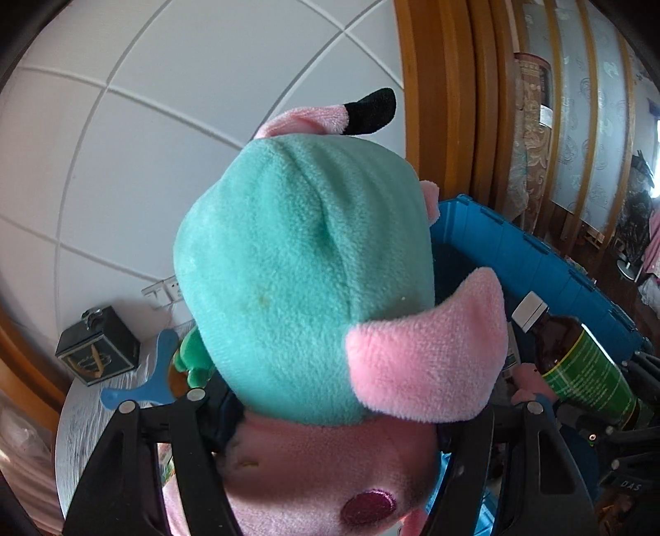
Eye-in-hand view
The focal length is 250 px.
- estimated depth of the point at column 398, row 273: 6.7 centimeters
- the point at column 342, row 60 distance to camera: 44.0 centimeters
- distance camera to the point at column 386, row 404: 5.5 centimeters
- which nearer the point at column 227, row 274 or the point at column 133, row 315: the point at column 227, row 274
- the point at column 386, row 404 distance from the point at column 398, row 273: 3.5 centimeters
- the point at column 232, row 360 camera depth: 7.2 centimeters
